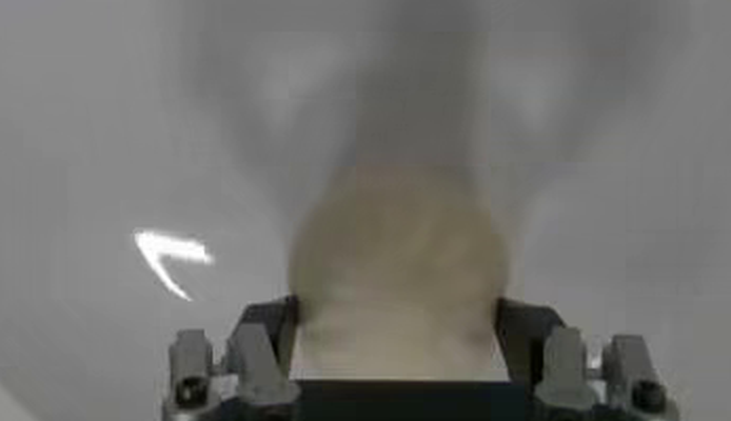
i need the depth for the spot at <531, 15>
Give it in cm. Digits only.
27
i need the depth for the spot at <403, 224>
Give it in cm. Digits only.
24
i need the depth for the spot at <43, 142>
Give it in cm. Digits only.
26
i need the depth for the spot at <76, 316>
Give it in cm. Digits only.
27
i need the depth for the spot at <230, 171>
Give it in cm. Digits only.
27
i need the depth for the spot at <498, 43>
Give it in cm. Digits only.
27
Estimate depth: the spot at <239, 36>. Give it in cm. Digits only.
26
